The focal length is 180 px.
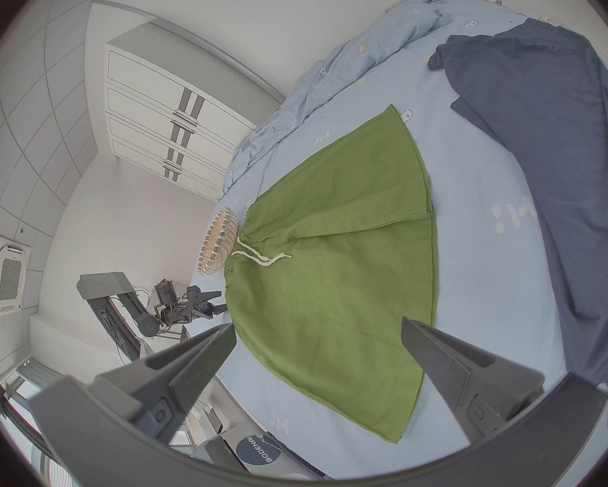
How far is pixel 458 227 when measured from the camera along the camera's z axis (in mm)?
154

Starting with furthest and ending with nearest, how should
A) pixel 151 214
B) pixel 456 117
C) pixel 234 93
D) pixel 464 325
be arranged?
pixel 151 214
pixel 234 93
pixel 456 117
pixel 464 325

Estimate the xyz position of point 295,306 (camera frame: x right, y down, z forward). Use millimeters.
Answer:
(-15, 106, 295)

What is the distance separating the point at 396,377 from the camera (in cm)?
14.6

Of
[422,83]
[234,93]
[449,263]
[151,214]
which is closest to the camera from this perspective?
[449,263]

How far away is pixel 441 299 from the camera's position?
14.7cm

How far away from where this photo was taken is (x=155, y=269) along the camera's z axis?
256.7 cm

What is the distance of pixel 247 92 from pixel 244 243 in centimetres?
148.3

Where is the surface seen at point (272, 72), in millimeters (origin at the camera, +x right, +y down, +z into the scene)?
(-292, -1478, 1188)

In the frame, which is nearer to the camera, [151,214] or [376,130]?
[376,130]

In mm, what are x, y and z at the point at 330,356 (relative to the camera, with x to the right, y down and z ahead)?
(32, 146, 212)

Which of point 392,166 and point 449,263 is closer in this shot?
point 449,263

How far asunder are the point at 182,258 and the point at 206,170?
1.84 m

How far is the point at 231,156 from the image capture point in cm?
158.3

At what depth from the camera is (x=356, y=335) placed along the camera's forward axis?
19.8 cm

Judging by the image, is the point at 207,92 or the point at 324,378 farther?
the point at 207,92

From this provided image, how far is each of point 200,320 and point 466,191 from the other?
3.049ft

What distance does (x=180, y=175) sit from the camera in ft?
6.34

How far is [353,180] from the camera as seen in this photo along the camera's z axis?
0.28 meters

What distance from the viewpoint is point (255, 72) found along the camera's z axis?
119.1cm

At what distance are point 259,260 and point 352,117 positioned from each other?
0.41 meters

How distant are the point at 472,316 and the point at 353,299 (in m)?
0.13

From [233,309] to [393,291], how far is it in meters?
0.33
